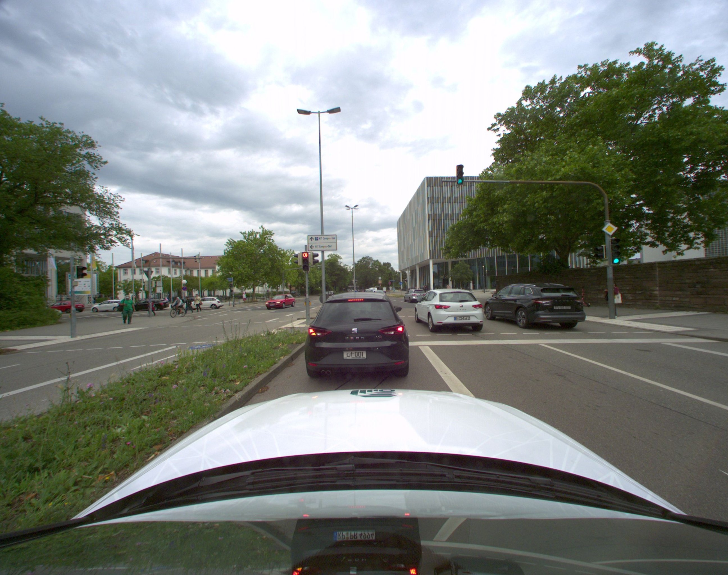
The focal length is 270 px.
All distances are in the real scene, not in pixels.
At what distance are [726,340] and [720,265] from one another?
655 centimetres

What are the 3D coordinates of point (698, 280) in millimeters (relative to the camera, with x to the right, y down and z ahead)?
(13996, -243, 11568)

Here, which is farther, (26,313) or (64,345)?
(26,313)

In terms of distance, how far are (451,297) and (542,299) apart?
2994 mm

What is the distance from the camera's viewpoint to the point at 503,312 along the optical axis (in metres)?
11.2

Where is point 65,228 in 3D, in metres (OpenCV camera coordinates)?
(-27.65, -5.17, 24.77)

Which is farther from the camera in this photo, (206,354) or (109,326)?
(109,326)

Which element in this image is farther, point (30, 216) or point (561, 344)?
point (30, 216)

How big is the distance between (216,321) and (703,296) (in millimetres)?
24806

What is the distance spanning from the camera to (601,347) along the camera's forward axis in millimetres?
6423

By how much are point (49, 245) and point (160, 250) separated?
25.2 metres

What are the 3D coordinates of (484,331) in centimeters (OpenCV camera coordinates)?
(361, 142, 854)

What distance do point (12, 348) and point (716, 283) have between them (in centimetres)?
2721

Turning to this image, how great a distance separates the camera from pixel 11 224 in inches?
746

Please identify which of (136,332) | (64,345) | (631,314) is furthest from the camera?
(136,332)

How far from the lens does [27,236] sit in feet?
61.2

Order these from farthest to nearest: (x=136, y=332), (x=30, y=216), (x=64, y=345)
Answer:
(x=30, y=216) > (x=136, y=332) > (x=64, y=345)

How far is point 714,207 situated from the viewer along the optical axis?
16.7 meters

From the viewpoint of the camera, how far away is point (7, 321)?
14.3m

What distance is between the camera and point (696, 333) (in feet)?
25.9

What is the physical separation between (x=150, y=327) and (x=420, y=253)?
64250 millimetres

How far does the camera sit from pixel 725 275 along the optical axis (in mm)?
10747

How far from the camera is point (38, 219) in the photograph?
19928 mm
